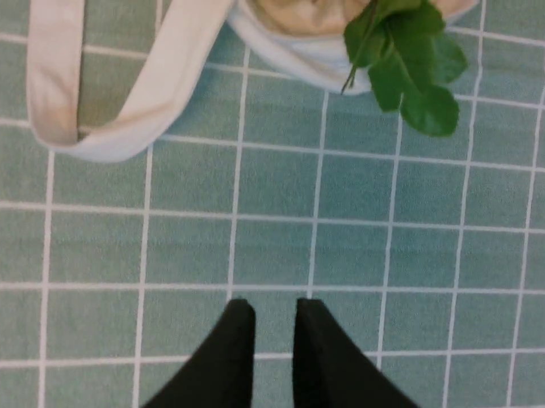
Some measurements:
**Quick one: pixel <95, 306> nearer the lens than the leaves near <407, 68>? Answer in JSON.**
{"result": false}

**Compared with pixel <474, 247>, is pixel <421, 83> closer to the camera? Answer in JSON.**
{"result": true}

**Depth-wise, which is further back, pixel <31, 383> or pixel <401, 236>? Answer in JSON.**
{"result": "pixel <401, 236>"}

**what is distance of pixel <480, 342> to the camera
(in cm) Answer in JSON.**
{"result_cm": 32.7}

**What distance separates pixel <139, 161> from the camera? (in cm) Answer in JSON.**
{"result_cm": 26.5}

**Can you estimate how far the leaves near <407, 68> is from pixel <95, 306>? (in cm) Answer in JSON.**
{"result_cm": 19.2}

